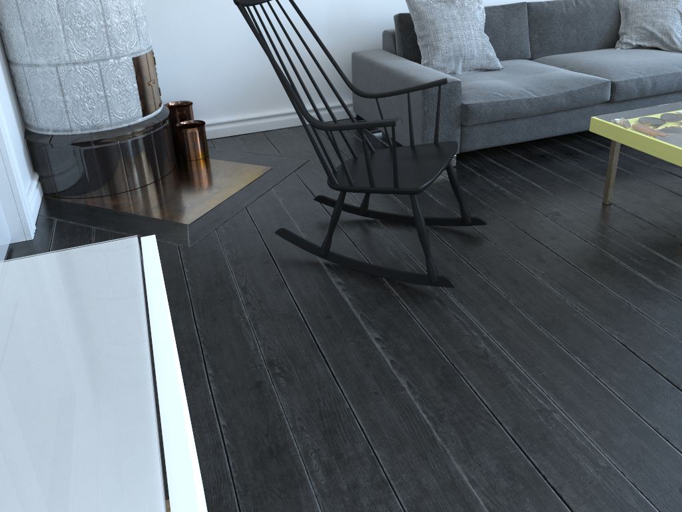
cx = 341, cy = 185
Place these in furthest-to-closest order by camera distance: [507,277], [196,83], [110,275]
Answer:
1. [110,275]
2. [196,83]
3. [507,277]

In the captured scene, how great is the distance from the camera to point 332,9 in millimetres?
3800

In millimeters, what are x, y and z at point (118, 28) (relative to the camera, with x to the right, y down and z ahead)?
(-1077, -764, 2843)

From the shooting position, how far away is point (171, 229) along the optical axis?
104 inches

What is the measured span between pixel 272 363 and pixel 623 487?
97cm

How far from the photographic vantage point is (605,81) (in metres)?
3.29

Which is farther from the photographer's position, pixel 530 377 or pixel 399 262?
pixel 399 262

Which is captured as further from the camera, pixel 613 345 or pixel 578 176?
pixel 578 176

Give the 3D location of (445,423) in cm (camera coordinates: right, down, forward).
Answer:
(27, 62, 154)

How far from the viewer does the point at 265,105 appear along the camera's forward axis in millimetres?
3877

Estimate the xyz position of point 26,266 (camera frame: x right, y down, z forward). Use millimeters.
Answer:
(-4947, 1264, 9238)

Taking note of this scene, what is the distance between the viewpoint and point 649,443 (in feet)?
4.78

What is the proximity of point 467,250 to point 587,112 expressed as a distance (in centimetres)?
150

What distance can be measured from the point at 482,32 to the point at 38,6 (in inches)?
93.0

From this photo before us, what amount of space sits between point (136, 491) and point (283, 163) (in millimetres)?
7126

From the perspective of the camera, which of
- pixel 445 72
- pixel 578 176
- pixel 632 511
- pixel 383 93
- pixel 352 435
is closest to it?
pixel 632 511

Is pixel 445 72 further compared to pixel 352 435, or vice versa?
pixel 445 72

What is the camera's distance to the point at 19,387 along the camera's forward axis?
860cm

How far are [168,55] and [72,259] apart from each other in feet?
23.2

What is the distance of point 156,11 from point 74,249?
7212 millimetres

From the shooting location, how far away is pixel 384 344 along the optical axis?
1.85m

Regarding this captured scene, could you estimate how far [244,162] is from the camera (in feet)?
11.1

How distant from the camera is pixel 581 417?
1.54 metres
